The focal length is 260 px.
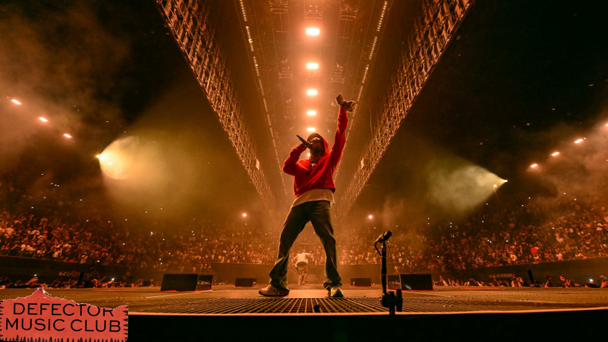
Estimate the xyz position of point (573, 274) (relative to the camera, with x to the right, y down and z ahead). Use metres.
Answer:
(9.67, 3.72, 9.43)

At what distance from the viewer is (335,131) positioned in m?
11.8

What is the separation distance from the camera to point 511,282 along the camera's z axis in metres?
10.3

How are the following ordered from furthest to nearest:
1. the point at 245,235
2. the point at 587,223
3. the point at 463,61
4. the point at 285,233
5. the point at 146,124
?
the point at 245,235 → the point at 587,223 → the point at 146,124 → the point at 463,61 → the point at 285,233

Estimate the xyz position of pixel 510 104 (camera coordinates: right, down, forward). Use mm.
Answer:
(5629, -1812, 7168)

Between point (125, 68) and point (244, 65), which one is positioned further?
point (244, 65)

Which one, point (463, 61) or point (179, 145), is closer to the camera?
point (463, 61)

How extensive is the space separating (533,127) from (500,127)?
3.77ft

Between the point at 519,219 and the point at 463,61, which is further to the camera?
the point at 519,219

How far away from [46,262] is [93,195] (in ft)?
17.0

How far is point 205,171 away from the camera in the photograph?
11.8 metres

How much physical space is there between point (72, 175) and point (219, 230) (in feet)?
29.0

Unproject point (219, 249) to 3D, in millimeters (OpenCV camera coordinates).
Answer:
(-5473, 5113, 17062)

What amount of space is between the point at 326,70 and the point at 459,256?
11.8 meters

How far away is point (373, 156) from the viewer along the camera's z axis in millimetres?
10992

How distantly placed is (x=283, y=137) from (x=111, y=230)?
10439 mm

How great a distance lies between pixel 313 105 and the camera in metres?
10.6

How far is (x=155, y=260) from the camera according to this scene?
1441cm

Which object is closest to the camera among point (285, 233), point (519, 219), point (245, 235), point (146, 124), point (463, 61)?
point (285, 233)

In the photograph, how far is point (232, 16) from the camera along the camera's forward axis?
7070mm

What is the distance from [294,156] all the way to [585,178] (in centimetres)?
1540

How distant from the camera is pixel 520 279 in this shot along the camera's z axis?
33.2 ft

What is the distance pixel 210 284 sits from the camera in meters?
6.55
